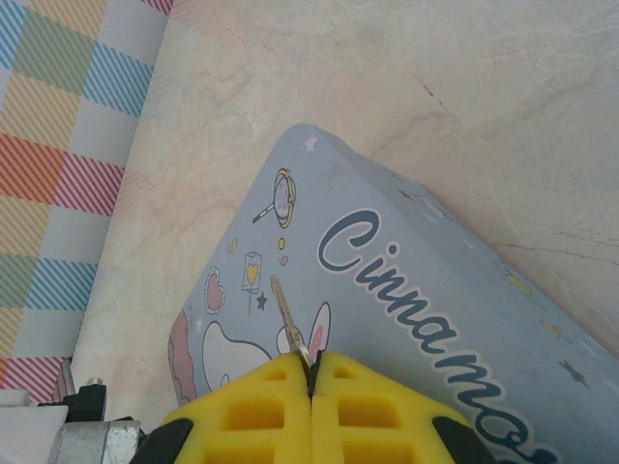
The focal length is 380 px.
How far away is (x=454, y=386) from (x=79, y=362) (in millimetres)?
638

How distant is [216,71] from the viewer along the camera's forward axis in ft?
1.284

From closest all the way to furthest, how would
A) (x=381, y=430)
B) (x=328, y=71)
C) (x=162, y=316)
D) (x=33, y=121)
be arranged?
(x=381, y=430) < (x=328, y=71) < (x=162, y=316) < (x=33, y=121)

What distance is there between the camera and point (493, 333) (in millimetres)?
80

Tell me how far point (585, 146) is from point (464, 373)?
0.338 ft

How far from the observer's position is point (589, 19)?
140 mm

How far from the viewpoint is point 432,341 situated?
88 mm

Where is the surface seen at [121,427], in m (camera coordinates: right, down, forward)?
(-0.094, 0.099, 0.192)

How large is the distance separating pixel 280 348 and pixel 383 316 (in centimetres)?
4.3

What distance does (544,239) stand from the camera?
0.138m

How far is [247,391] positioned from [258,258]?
75 mm

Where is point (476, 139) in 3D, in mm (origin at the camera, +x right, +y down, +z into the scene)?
(75, -41, 165)

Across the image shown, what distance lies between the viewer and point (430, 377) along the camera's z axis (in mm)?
87

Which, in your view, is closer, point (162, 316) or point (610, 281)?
point (610, 281)

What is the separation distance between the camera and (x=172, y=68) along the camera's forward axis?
19.82 inches

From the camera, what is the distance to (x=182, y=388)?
18.9 centimetres

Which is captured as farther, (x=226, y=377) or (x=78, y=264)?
(x=78, y=264)

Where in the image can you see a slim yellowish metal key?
[287, 324]
